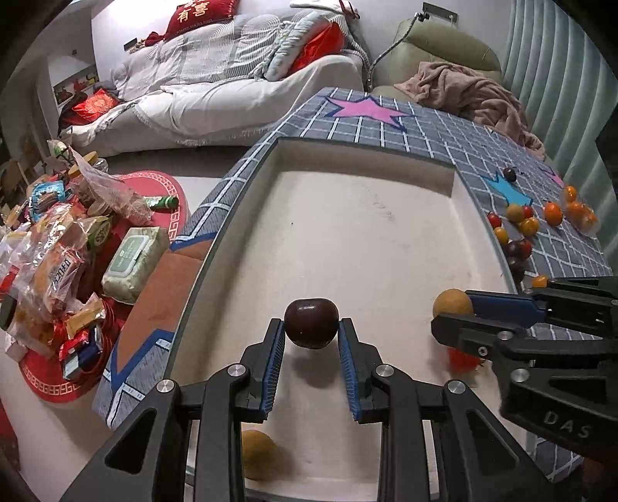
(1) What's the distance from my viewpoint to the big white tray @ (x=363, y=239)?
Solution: Roughly 0.188m.
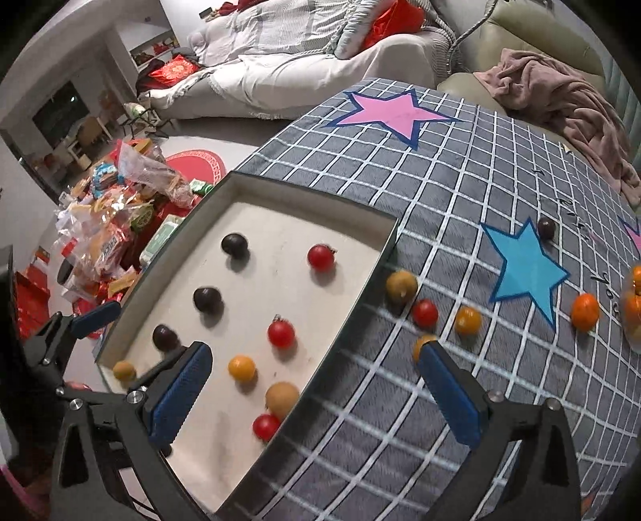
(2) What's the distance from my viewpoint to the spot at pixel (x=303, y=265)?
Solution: Roughly 0.226m.
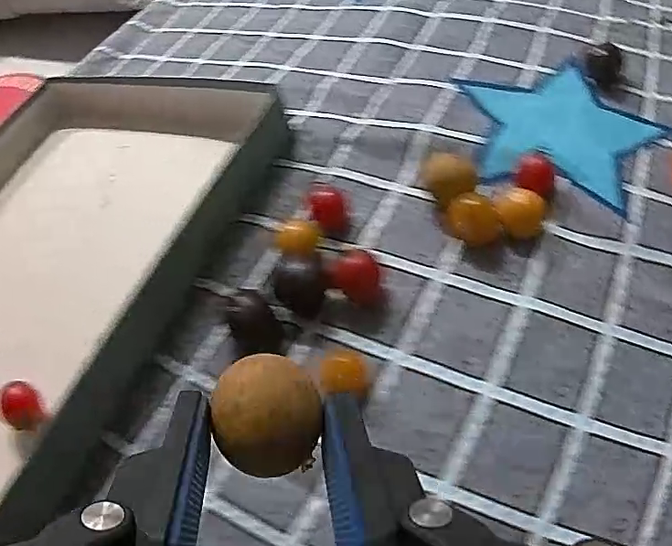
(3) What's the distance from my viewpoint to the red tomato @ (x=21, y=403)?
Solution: Roughly 0.215m.
